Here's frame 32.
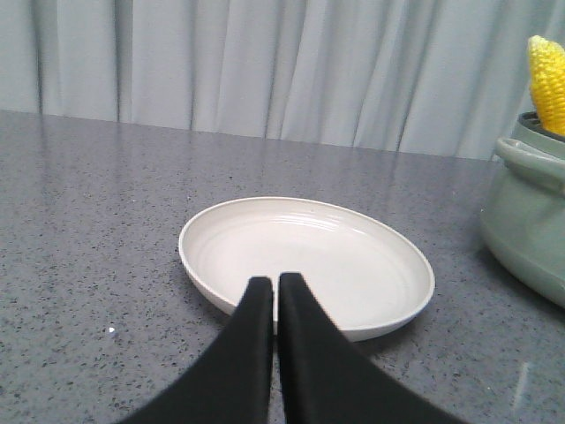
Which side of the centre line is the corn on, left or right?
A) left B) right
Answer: B
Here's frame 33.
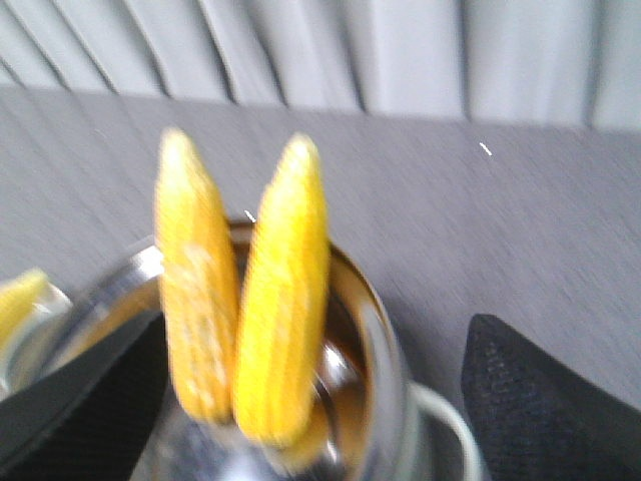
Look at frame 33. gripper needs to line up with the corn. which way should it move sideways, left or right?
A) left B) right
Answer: A
